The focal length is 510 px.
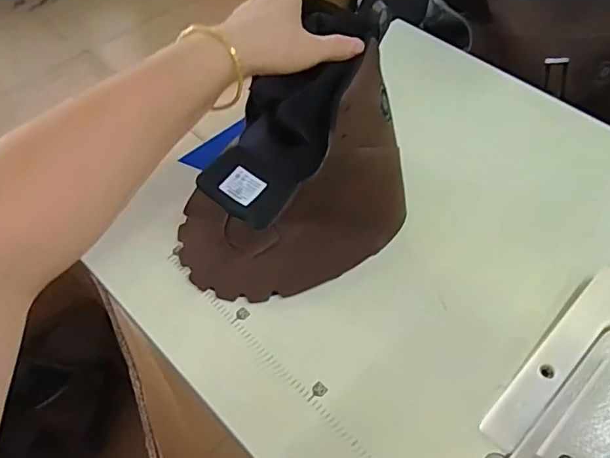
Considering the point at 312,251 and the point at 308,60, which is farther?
the point at 312,251

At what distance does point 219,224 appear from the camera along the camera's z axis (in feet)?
1.683

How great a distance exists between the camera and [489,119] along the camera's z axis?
26.53 inches

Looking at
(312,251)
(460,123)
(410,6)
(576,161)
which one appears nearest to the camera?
(312,251)

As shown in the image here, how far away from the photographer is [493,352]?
0.434 m

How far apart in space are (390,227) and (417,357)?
0.132 meters

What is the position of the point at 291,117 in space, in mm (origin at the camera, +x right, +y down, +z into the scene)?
(-12, -98, 450)

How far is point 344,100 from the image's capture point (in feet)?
1.385

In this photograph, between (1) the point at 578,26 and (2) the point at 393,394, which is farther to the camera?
(1) the point at 578,26

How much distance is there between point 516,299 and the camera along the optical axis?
0.468 metres

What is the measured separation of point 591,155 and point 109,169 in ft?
1.818

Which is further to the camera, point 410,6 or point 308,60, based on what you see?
point 410,6

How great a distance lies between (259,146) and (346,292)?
15.8cm

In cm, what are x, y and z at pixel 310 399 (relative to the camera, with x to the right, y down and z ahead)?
(0.5, 14.2, 42.3)

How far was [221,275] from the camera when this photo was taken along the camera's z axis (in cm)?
48.9

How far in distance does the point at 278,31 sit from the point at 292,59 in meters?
0.023

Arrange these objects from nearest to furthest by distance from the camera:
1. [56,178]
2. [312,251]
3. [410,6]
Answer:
1. [56,178]
2. [312,251]
3. [410,6]

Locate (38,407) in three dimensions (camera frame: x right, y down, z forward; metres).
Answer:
(-0.506, 0.338, 0.967)

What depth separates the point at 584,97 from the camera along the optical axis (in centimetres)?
69.9

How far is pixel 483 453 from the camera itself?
392 millimetres

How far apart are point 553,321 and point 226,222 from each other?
0.317 meters

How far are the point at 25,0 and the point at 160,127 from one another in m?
2.473

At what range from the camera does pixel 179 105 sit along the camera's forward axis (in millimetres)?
333
